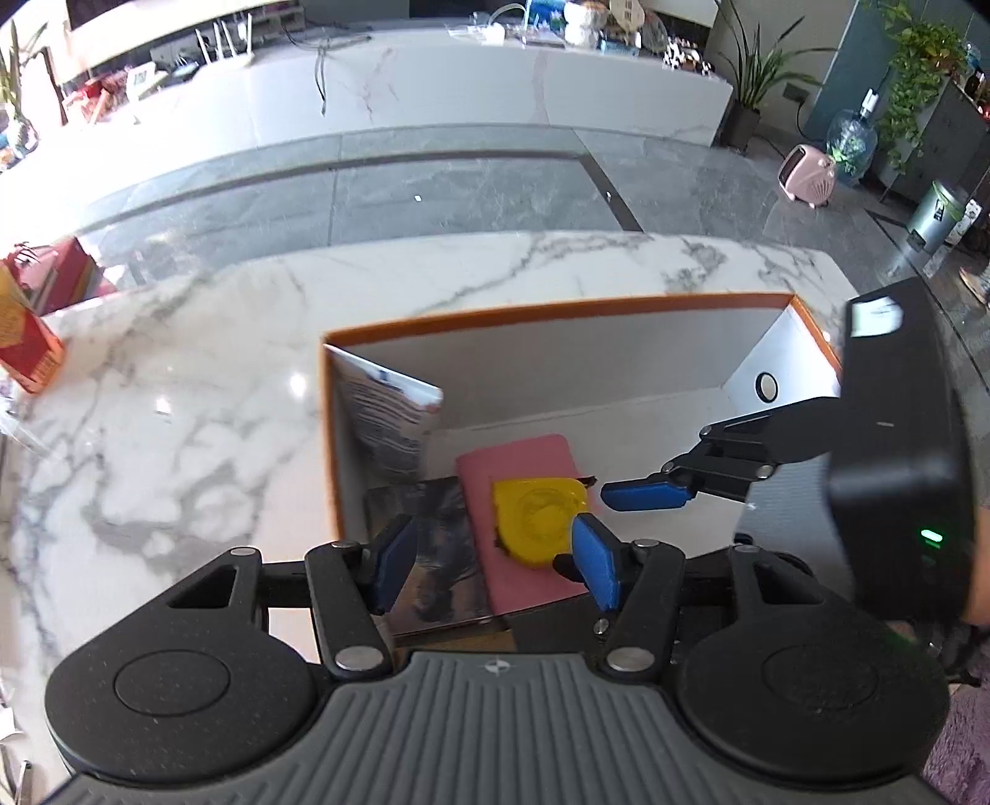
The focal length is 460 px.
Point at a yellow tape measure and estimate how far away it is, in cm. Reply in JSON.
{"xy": [536, 514], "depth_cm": 22.2}
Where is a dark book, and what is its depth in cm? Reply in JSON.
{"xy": [433, 556], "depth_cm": 21.9}
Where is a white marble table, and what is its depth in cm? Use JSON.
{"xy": [186, 433], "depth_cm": 25.3}
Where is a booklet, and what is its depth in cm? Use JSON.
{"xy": [383, 416], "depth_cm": 19.3}
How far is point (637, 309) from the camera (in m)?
0.20
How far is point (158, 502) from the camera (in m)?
0.23
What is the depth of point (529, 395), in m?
0.26
